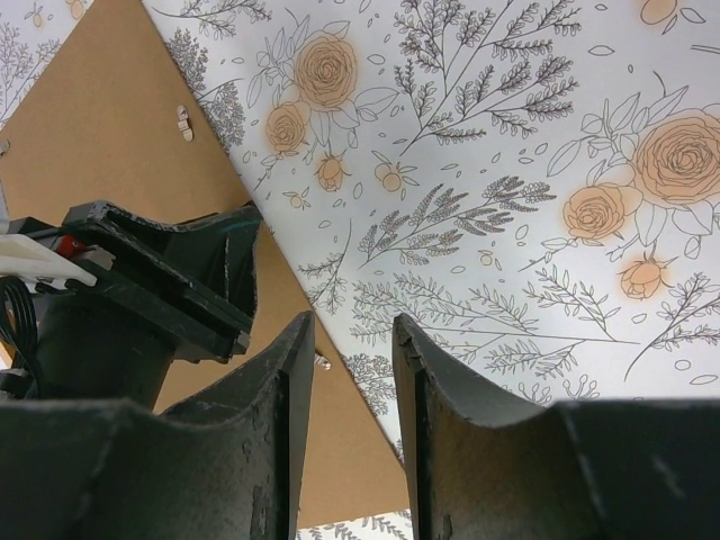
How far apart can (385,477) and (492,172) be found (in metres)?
0.215

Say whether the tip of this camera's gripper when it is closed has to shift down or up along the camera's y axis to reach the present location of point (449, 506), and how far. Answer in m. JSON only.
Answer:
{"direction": "down", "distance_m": 0.019}

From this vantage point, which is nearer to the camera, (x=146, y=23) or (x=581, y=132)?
(x=581, y=132)

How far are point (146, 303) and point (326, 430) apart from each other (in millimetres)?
179

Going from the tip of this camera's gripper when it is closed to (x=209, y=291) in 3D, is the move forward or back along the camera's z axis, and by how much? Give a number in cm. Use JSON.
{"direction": "forward", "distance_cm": 6.0}

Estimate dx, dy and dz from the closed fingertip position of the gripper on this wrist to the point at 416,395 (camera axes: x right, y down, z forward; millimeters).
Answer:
(14, 8, -60)

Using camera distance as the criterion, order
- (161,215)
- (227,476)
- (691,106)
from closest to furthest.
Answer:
(227,476) < (691,106) < (161,215)

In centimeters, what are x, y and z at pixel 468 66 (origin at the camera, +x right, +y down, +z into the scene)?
(5.5, -10.2, 21.8)

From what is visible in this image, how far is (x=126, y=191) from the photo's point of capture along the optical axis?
32.9 centimetres

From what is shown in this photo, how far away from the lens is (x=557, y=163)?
8.42 inches

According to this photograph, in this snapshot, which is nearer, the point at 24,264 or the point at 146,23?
the point at 24,264

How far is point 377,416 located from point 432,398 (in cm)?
22.7

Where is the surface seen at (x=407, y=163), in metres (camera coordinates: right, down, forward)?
(0.027, -0.059, 0.242)

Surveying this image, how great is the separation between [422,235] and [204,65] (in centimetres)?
17.4

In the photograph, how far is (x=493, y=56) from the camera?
212 mm

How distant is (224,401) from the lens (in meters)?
0.079

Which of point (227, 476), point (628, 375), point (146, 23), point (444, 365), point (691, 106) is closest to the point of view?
point (227, 476)

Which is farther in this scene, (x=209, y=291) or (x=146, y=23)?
(x=146, y=23)

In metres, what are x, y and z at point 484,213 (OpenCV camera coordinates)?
(0.067, -0.031, 0.234)

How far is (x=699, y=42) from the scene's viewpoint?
0.182 metres

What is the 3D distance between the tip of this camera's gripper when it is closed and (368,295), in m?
0.125

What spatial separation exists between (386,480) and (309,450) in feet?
0.198

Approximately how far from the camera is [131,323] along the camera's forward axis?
18.4 cm

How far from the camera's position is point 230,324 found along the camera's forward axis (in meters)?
0.220

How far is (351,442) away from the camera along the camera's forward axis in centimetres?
30.8

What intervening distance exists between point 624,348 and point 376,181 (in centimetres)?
15.8

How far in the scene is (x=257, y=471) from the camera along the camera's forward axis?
2.52 inches
